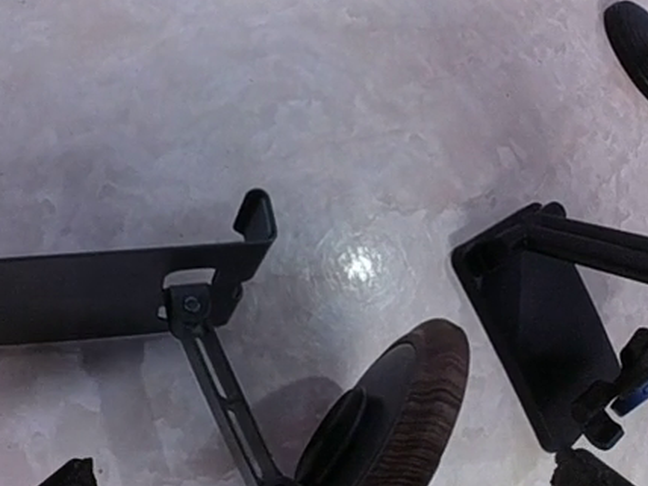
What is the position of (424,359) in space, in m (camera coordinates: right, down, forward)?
(0.025, 0.029, 0.129)

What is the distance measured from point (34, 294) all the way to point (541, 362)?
0.21m

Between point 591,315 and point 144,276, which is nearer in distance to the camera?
point 144,276

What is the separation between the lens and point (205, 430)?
17.7 cm

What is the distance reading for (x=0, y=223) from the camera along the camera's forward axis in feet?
0.55

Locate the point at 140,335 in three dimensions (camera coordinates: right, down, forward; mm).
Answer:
(-64, 32, 178)

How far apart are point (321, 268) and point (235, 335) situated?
0.147 ft

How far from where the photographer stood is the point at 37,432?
6.05 inches

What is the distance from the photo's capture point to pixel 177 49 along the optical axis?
21.7cm

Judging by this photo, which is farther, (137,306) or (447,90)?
(447,90)

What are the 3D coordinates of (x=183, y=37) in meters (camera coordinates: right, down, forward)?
(-0.062, -0.091, 0.219)

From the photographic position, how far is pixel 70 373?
0.16 m

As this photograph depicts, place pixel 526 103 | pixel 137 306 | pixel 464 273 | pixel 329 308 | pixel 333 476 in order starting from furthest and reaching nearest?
pixel 526 103 > pixel 464 273 > pixel 329 308 > pixel 137 306 > pixel 333 476

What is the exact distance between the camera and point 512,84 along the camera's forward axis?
300 mm

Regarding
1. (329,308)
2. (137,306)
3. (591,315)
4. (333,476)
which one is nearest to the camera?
(333,476)

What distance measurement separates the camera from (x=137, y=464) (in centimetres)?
16.4

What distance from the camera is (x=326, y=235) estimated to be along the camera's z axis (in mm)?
219

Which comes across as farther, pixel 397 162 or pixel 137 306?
pixel 397 162

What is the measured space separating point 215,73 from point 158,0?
1.87 inches

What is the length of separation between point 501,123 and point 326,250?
0.454 feet

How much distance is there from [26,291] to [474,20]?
0.959ft

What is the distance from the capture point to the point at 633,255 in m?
0.19

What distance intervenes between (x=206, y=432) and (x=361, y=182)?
123 mm
